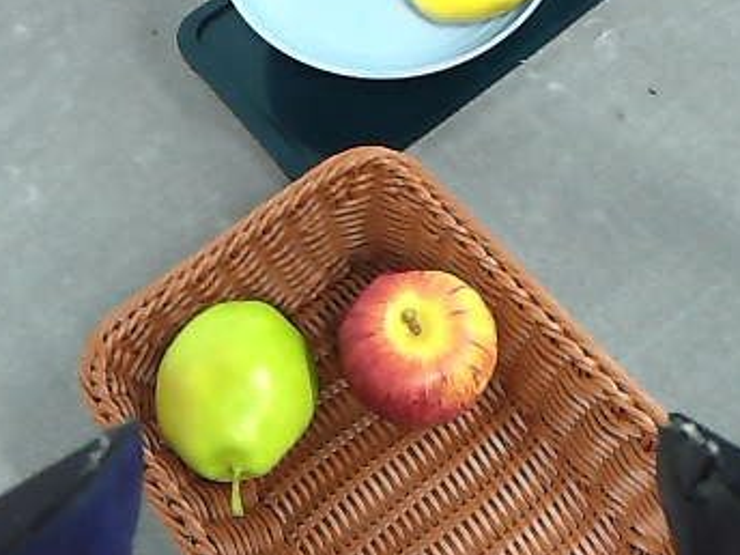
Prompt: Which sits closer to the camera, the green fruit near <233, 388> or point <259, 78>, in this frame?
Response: The green fruit near <233, 388>.

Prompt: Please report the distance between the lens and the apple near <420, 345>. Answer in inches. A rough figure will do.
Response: 17 in.

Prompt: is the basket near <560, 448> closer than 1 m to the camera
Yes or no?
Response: Yes.

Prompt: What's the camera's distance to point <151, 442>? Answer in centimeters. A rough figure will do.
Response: 46 cm.

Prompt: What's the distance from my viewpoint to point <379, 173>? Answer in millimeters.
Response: 499 mm.

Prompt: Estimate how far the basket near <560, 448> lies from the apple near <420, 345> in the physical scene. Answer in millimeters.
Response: 95 mm.

